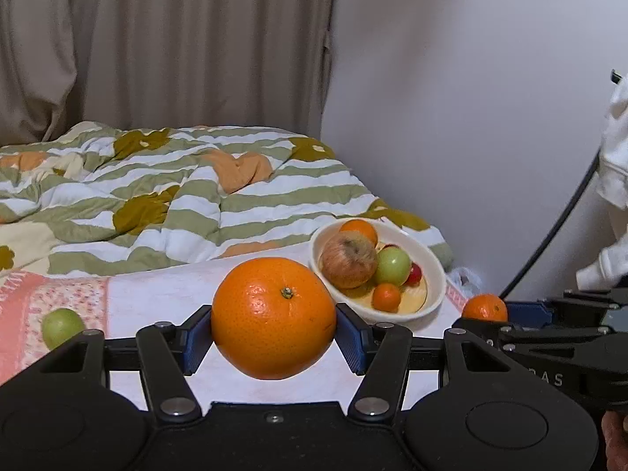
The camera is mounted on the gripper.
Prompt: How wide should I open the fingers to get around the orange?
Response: Approx. 5.2 centimeters.

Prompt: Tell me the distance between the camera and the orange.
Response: Approx. 12.3 centimeters.

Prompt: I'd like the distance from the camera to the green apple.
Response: Approx. 27.0 centimeters.

